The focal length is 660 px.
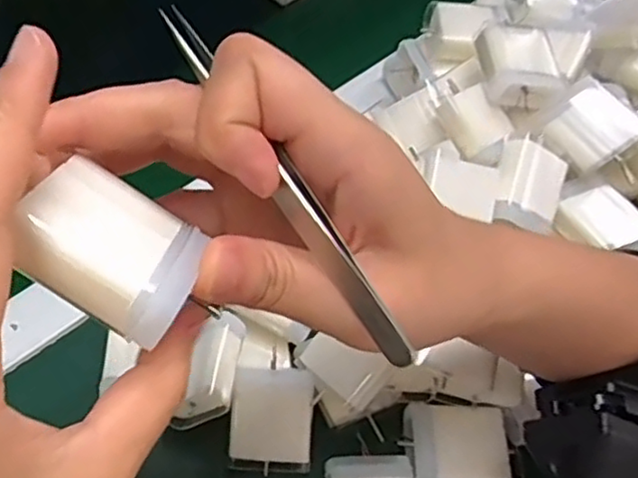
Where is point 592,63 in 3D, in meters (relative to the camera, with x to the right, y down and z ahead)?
(0.170, -0.110, 0.484)

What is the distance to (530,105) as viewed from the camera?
1.394ft

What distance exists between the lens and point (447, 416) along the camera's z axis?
0.350 metres

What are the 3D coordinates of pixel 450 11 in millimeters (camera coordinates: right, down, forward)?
(80, -147, 475)

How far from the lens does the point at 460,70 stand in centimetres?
45.3

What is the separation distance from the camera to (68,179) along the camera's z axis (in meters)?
0.162

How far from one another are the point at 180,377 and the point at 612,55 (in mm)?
394

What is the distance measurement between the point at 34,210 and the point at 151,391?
0.181 feet

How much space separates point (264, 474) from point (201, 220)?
161 mm

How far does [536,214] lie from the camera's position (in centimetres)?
39.7

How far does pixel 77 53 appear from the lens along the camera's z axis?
133.7cm

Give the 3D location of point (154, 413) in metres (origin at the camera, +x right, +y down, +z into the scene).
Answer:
(-0.043, 0.046, 0.164)

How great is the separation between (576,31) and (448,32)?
75 mm

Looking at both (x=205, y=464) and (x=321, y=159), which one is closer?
(x=321, y=159)

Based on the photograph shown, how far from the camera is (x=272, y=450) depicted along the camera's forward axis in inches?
12.78

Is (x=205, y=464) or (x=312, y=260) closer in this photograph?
(x=312, y=260)

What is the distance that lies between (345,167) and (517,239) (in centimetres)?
8.5

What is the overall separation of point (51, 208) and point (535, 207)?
0.994 ft

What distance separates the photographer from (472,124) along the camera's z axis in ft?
1.376

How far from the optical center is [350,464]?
1.074ft
